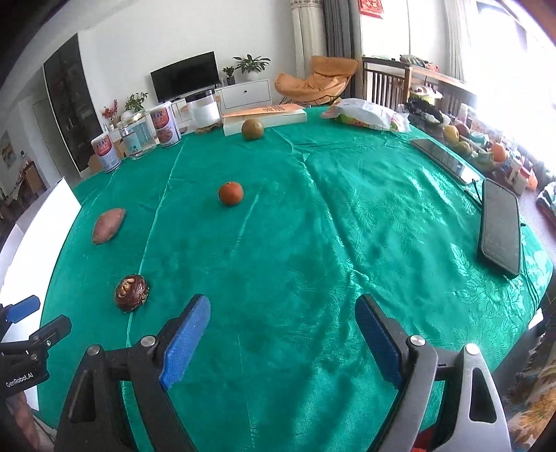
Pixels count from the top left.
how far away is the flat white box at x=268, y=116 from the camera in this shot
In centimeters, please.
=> Approx. 45.3 centimeters
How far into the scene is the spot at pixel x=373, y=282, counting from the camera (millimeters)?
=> Approx. 180 millimeters
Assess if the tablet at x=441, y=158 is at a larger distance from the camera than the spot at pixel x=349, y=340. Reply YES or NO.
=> YES
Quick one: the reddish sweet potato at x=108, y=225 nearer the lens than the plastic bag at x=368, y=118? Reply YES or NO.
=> YES
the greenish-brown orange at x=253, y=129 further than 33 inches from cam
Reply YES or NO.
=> NO
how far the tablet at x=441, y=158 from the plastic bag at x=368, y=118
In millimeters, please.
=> Approx. 188 millimeters
